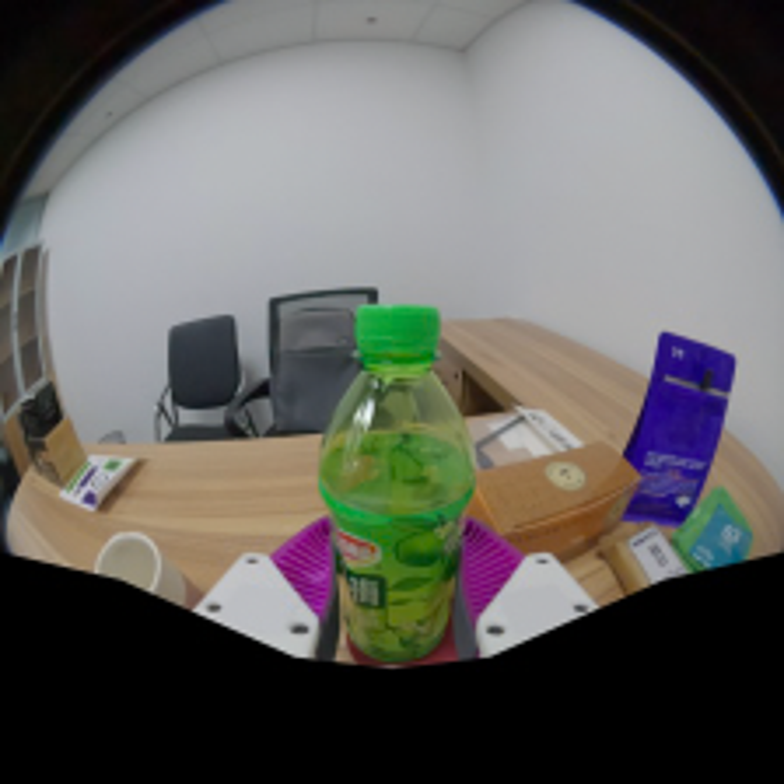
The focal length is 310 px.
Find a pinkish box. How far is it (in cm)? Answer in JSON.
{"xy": [554, 491], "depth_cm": 18.6}
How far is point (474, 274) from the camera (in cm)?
142.4
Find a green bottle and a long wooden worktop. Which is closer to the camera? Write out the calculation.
Green bottle: at (393, 491), depth ≈ 8.3 cm
Long wooden worktop: at (211, 502), depth ≈ 28.6 cm
Compare the depths: 8.3 < 28.6
Closer to the camera: green bottle
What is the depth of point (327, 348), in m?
0.956
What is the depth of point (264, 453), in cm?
38.0
